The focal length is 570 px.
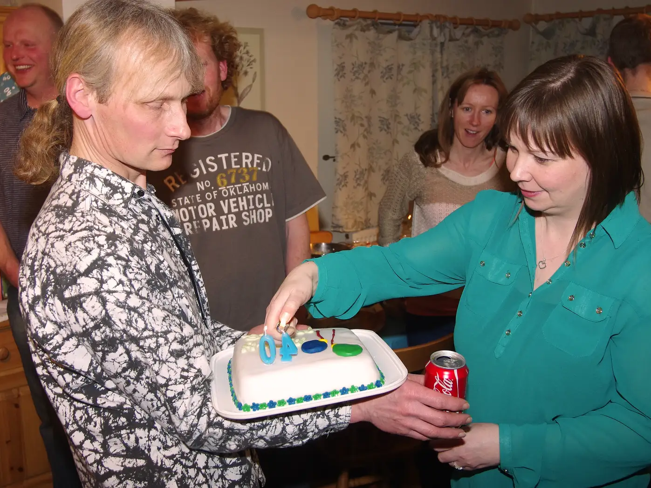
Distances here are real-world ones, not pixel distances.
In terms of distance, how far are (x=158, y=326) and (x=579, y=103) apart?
929 millimetres

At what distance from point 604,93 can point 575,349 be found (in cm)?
52

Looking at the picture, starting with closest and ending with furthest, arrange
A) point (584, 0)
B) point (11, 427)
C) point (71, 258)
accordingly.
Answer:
point (71, 258), point (11, 427), point (584, 0)

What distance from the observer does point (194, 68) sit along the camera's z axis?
1.21 metres

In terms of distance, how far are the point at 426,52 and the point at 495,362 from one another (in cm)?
421

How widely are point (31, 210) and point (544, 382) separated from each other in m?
2.18

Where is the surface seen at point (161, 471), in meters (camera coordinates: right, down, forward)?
(-0.33, 0.46, 1.16)

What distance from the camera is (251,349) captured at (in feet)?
3.88

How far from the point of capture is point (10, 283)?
2.55 metres

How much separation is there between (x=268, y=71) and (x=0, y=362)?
8.87 ft

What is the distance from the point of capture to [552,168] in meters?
1.18

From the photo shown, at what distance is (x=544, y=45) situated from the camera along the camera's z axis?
5974 mm

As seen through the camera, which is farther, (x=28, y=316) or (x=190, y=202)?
(x=190, y=202)

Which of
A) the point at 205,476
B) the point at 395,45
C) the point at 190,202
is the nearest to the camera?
the point at 205,476

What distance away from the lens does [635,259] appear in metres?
1.15

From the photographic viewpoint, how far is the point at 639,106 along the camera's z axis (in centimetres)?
277

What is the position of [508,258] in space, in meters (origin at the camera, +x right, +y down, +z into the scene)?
(0.43, 0.03, 1.34)

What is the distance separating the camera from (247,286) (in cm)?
213

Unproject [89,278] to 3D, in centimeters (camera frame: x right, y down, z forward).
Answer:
(-42, 6, 101)

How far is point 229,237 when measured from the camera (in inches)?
82.1

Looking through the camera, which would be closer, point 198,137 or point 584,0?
point 198,137

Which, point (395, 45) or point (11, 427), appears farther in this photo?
point (395, 45)

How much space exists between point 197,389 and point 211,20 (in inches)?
60.3
